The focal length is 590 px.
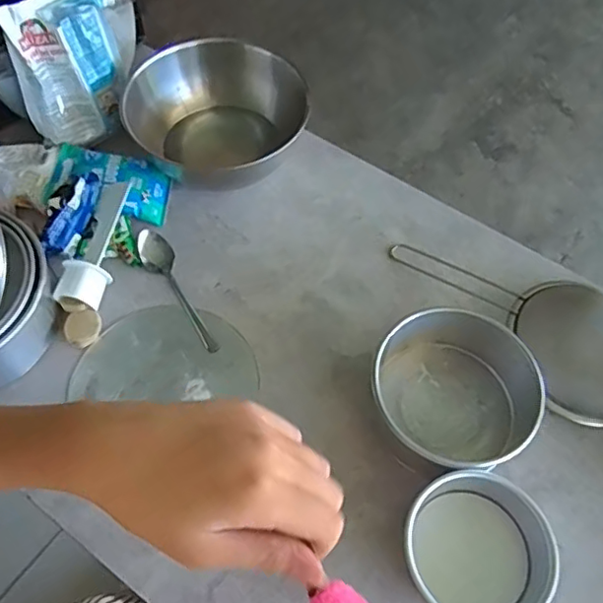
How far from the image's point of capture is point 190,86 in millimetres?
827

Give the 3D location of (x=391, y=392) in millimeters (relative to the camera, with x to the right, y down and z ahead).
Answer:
(102, 103, 669)

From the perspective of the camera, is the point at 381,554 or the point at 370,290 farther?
the point at 370,290

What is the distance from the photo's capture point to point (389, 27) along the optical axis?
6.993 ft

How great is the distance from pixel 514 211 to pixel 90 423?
161.6 cm

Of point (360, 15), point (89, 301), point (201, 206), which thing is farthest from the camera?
point (360, 15)

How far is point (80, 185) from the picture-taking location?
71.3cm

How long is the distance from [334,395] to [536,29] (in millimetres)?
1971

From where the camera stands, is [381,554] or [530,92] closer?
[381,554]

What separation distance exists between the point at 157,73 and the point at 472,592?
2.394 feet

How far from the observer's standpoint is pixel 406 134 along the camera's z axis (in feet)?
6.003

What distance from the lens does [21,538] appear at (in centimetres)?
63.3

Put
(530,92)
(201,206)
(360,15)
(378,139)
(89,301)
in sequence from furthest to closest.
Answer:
(360,15), (530,92), (378,139), (201,206), (89,301)

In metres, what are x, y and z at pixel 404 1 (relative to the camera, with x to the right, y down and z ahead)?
(0.384, -1.118, 2.197)

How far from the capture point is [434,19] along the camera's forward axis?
2140 mm

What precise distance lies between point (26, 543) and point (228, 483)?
0.504 m

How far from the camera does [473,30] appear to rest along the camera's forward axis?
210.2 cm

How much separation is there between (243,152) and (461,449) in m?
0.466

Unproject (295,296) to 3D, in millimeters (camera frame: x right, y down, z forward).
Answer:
(-8, -7, 730)

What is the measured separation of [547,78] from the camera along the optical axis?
2003 millimetres

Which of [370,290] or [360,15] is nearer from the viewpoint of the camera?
[370,290]

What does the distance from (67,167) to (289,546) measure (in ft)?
2.172

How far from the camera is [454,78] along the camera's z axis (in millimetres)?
1982
